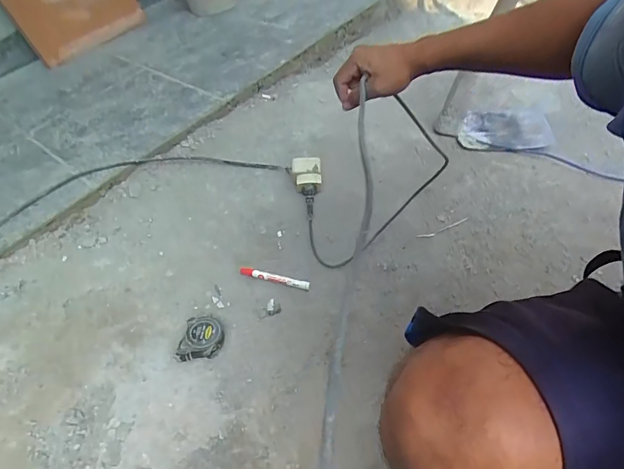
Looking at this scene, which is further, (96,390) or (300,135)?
(300,135)

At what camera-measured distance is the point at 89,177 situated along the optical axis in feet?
3.336

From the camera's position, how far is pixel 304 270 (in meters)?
0.850

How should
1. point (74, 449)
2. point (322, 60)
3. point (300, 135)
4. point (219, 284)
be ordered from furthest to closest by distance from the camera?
point (322, 60) > point (300, 135) > point (219, 284) > point (74, 449)

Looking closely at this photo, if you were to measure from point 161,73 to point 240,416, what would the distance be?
1241mm

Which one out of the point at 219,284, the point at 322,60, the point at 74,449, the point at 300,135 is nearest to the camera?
the point at 74,449

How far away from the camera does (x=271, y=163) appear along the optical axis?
3.343ft

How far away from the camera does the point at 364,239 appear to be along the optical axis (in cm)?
87.8

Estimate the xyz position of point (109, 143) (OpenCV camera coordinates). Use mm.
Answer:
(-550, -246, 1131)

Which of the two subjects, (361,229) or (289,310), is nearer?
(289,310)

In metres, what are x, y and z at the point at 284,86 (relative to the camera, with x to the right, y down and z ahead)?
(-0.081, -0.431, 1.213)

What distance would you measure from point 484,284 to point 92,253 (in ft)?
2.743

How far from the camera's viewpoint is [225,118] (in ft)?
3.794

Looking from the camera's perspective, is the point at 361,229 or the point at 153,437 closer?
the point at 153,437

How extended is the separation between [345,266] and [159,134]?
65.1 centimetres

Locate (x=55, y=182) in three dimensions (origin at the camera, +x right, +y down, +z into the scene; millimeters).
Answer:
(-647, -131, 1049)

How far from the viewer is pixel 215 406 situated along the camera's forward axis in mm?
690

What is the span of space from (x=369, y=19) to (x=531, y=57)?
988mm

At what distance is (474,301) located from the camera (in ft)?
2.678

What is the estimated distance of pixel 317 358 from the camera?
0.740 m

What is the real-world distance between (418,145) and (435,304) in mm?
441

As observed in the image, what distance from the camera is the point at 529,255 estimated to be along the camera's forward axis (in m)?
0.871

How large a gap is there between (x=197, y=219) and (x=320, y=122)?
0.406 metres
